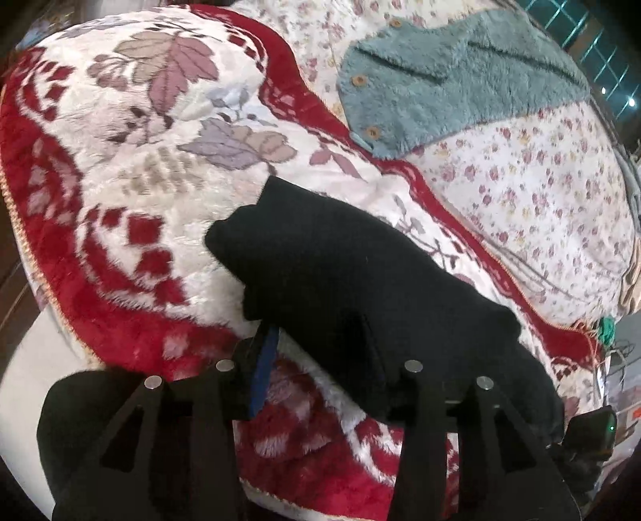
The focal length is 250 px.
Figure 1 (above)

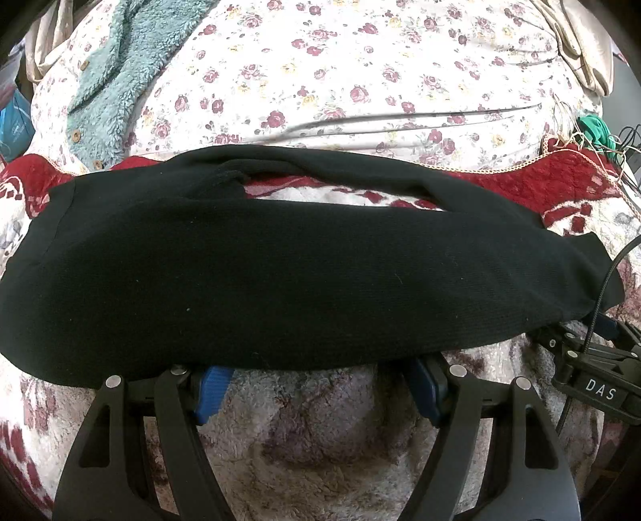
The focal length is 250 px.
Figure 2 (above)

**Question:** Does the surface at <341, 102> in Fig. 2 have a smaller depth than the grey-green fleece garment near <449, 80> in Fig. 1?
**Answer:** Yep.

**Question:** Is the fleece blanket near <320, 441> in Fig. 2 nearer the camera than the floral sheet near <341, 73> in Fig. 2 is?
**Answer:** Yep.

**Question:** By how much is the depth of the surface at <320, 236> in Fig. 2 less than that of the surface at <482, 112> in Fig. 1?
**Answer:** 22.0 centimeters.

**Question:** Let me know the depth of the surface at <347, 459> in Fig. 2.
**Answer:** 7.0 centimeters.

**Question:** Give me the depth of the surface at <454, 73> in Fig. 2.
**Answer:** 25.8 centimeters.

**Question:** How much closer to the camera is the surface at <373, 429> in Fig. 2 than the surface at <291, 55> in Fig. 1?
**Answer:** 27.8 centimeters.

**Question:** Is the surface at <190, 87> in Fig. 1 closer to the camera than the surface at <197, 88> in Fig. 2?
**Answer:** Yep.

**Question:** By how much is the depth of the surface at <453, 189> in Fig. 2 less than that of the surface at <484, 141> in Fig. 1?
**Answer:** 16.8 centimeters.

